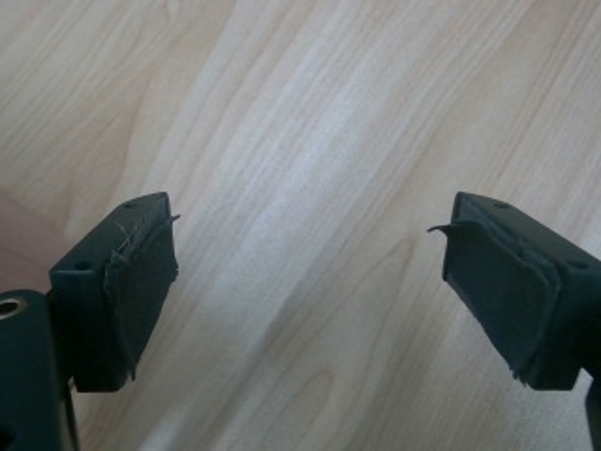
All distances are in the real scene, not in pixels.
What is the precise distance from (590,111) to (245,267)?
4.97 inches

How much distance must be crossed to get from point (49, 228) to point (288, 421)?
118mm

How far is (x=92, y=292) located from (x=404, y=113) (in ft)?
0.400

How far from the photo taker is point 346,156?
0.148 m

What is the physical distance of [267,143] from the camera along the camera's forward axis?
15.7cm

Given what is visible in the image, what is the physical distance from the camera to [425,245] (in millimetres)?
132

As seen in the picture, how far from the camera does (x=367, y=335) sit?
0.125m

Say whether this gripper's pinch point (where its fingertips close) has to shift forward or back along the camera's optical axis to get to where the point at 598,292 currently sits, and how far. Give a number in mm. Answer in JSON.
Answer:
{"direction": "back", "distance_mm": 41}

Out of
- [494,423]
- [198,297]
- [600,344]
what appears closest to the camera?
[600,344]

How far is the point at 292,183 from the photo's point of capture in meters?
0.148

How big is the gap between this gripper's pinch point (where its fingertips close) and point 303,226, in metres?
0.030

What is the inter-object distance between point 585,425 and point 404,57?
0.132m

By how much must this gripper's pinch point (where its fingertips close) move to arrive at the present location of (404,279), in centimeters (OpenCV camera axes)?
(2.8, 1.5, 1.7)

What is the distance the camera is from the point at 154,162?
16.4 centimetres

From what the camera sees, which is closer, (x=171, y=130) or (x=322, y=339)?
(x=322, y=339)

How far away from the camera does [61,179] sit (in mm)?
170

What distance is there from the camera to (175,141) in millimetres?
166

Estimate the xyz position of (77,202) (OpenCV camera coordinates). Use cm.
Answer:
(-9.2, -1.0, 16.4)

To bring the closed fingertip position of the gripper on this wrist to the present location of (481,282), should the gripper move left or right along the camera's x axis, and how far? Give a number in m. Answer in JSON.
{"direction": "right", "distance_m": 0.036}

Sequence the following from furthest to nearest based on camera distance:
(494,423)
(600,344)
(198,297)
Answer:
(198,297) → (494,423) → (600,344)

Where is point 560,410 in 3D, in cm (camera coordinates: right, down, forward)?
(6.9, 4.9, 11.0)

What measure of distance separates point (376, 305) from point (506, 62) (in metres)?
0.101

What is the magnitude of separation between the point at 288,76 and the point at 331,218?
0.067 metres

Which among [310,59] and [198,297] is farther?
[310,59]

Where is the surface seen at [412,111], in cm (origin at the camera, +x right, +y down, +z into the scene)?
(4.1, -4.1, 15.0)

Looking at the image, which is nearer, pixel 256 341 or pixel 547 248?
pixel 547 248

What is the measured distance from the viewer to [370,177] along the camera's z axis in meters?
0.143
